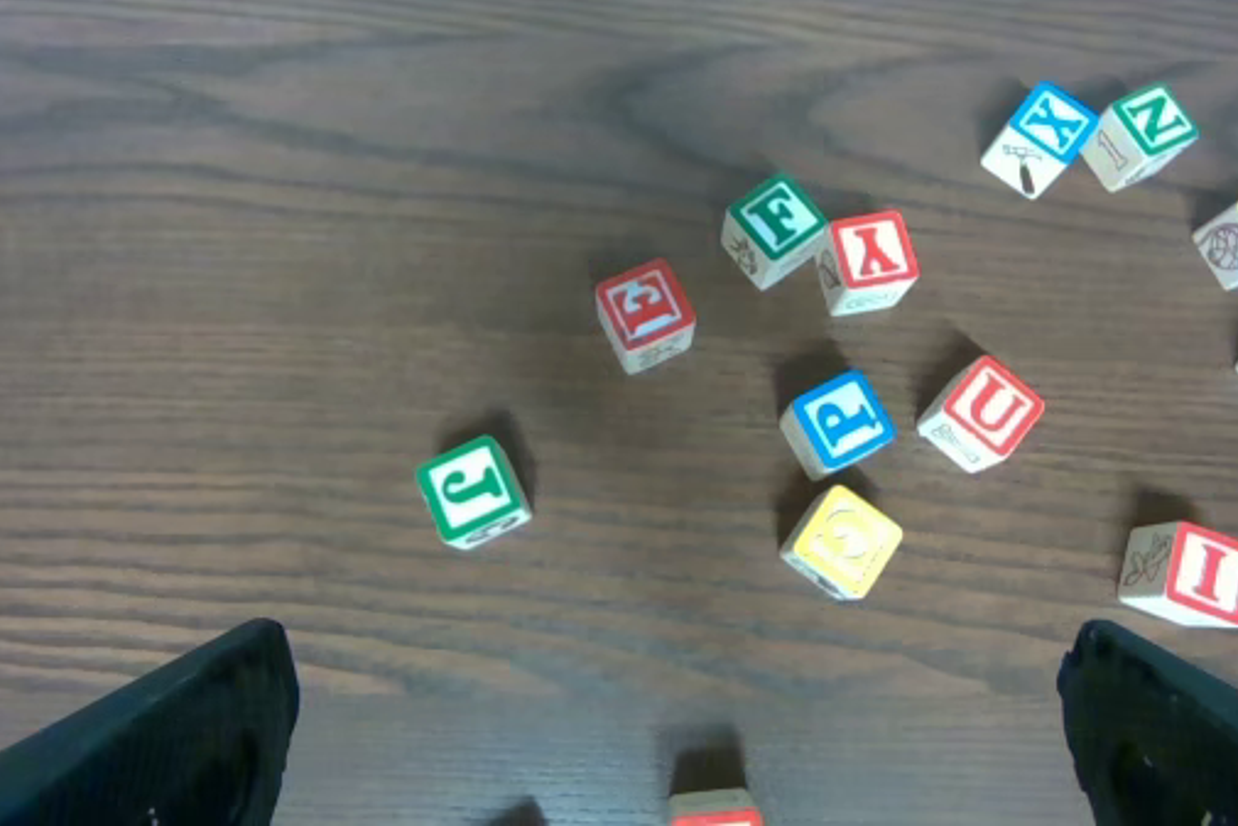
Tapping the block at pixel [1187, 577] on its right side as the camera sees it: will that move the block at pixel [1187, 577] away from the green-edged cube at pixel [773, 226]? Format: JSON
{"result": "no"}
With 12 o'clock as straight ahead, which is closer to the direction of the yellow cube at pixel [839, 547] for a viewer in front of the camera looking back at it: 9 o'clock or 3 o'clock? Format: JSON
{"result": "9 o'clock"}
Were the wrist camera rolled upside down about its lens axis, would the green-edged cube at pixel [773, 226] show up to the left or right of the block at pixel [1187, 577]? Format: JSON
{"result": "right"}
